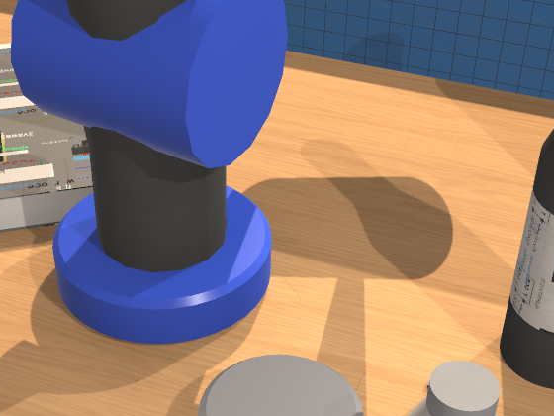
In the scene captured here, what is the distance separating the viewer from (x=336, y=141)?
0.78m

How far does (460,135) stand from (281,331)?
0.891 ft

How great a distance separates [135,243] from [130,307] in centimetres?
3.8

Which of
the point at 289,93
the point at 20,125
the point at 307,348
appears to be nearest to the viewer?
the point at 307,348

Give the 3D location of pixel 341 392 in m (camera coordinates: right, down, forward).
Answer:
(0.034, 0.096, 0.520)

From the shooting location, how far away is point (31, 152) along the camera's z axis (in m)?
0.71

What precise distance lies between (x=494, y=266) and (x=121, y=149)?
10.49 inches

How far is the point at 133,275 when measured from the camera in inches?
23.30

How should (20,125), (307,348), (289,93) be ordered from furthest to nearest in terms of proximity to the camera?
(289,93) → (20,125) → (307,348)

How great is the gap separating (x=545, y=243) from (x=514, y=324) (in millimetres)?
65

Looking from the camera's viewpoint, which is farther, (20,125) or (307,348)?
(20,125)

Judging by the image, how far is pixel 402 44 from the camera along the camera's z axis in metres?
1.11

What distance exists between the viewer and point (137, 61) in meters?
0.50

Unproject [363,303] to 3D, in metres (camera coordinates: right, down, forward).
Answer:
(0.055, 0.060, 0.630)

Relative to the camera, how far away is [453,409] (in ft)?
1.38

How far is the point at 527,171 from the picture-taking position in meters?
0.76

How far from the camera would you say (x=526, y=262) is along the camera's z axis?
21.53 inches

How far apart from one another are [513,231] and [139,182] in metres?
0.28

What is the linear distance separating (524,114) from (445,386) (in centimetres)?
44.4

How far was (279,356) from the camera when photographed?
54.1cm

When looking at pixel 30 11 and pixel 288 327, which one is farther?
pixel 288 327

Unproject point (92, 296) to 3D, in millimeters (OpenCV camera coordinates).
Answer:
(-108, 52, 582)
